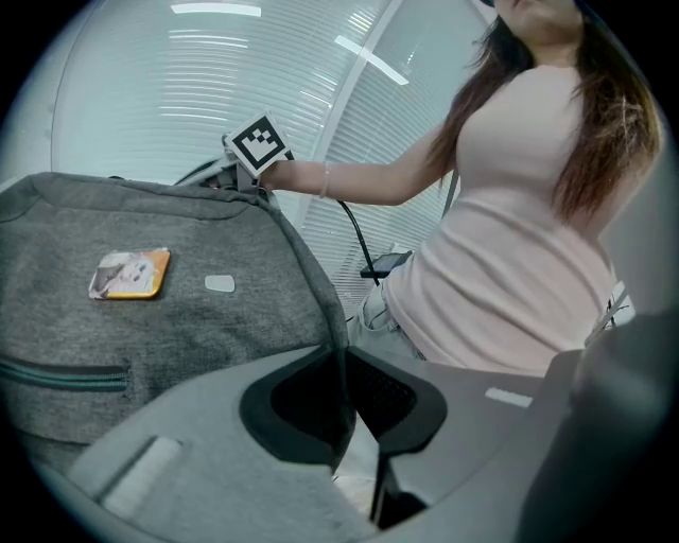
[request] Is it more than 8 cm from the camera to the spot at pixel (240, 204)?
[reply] Yes.
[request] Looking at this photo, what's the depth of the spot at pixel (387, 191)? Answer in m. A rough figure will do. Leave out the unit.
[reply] 0.27
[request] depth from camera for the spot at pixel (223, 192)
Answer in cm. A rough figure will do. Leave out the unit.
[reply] 17
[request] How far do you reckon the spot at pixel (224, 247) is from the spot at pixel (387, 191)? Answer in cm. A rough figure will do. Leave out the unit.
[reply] 27
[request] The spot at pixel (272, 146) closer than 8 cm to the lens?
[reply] No.
